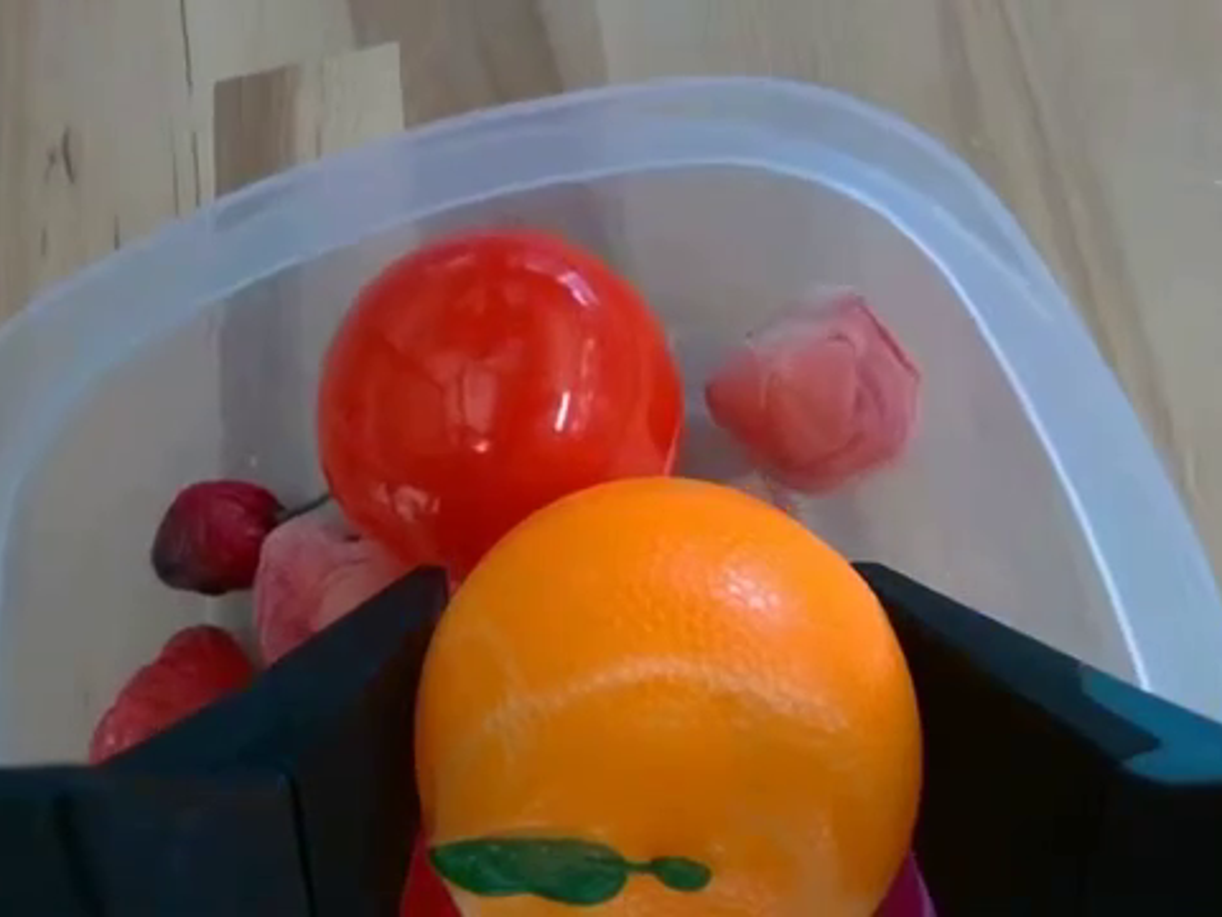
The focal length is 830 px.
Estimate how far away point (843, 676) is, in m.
0.072
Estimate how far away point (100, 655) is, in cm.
15.7
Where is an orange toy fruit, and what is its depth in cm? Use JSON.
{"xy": [668, 689], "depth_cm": 6.8}
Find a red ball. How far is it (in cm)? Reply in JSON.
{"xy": [495, 383], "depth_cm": 10.2}
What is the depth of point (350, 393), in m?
0.110
